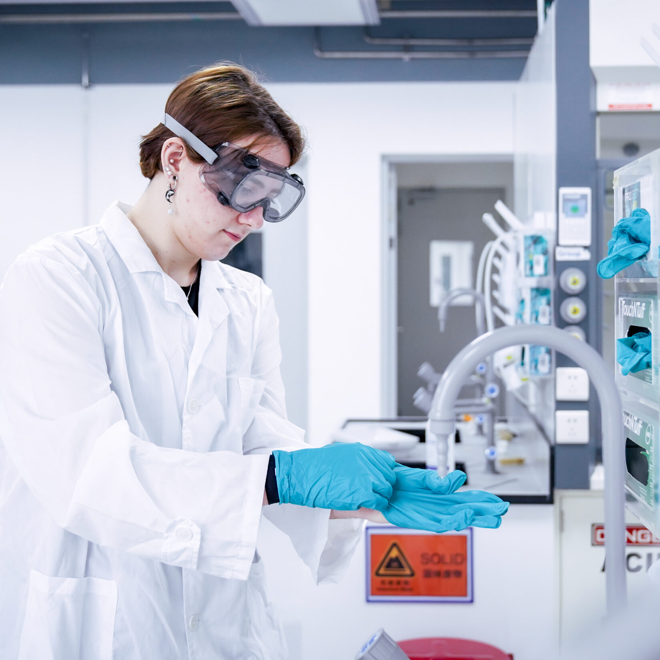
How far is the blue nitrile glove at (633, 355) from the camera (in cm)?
93.7
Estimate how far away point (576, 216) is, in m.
2.35
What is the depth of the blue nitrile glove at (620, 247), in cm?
92.8
